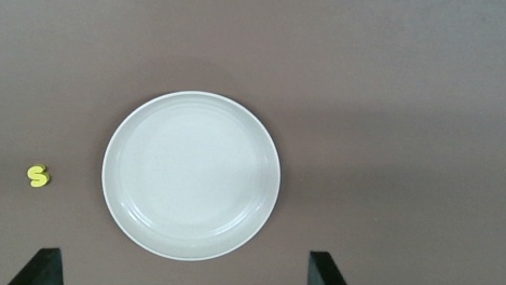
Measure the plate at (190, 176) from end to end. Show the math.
True size ≈ 19.7 cm
Edge pixels: (103, 175), (279, 175)
Apparent size = 279 − 103 = 176 px
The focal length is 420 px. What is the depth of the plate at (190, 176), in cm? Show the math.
Distance = focal length × true size ÷ apparent size = 420 × 19.7 ÷ 176 = 47.0 cm
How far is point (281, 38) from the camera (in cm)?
46.6
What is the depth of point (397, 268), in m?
0.520
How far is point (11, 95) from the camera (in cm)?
46.6
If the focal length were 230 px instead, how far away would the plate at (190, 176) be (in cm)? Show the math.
Distance = focal length × true size ÷ apparent size = 230 × 19.7 ÷ 176 = 25.7 cm
